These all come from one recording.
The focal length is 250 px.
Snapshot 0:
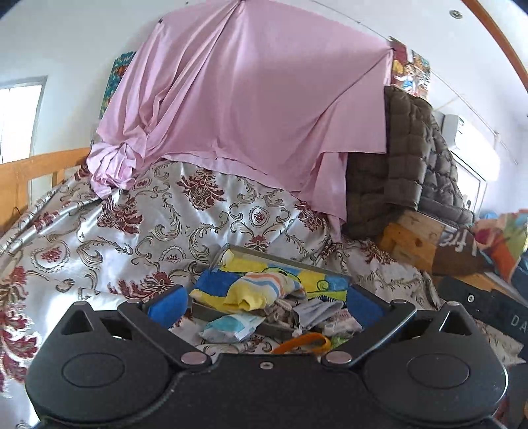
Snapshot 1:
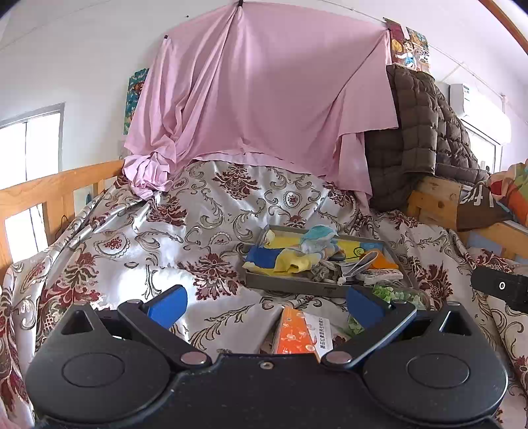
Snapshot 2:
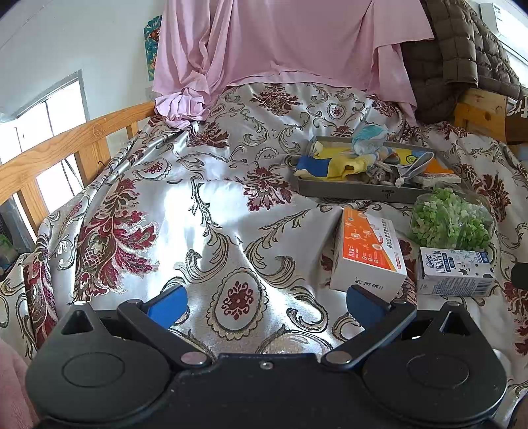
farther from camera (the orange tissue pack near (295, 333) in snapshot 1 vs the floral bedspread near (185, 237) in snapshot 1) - The floral bedspread
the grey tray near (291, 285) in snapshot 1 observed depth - 18.7 inches
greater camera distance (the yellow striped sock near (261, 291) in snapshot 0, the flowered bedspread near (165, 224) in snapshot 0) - The flowered bedspread
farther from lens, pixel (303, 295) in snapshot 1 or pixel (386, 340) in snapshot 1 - Pixel (303, 295) in snapshot 1
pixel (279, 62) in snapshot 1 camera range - 41.9 inches
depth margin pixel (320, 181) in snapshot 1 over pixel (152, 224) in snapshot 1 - 13.9 inches
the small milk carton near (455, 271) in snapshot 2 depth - 9.3 inches
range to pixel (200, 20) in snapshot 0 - 34.2 inches
